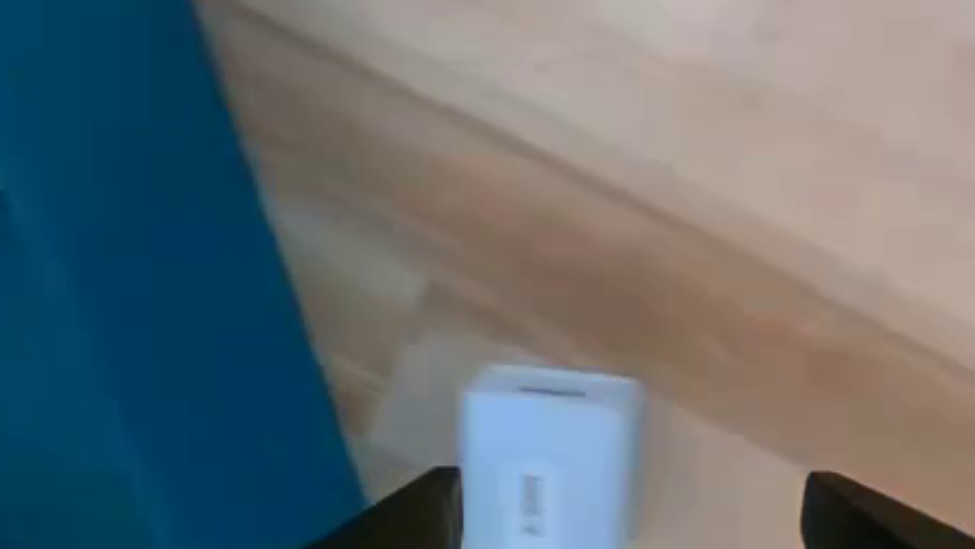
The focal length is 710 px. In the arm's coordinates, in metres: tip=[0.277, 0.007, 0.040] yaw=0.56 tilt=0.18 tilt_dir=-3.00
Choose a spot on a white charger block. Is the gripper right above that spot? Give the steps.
White charger block: at (551, 421)
Where the gripper would land: (650, 410)
Gap right in the image ≈ -0.018 m
Gap up in the image ≈ 0.002 m
Image right, in the arm's axes = (cos(yaw), sin(yaw)) = (cos(0.56), sin(0.56)) = (0.847, 0.531)
Image up, in the arm's axes = (-sin(yaw), cos(yaw)) = (-0.531, 0.847)
Move = gap right × image right + gap up × image up = -0.018 × (0.847, 0.531) + 0.002 × (-0.531, 0.847) = (-0.016, -0.008) m
Target = tip + move = (0.277, 0.007) + (-0.016, -0.008) = (0.261, -0.001) m
Length of the move = √((-0.016)² + (-0.008)²) = 0.018 m
Lined up (within 0.02 m)? 0.018 < 0.02, so yes
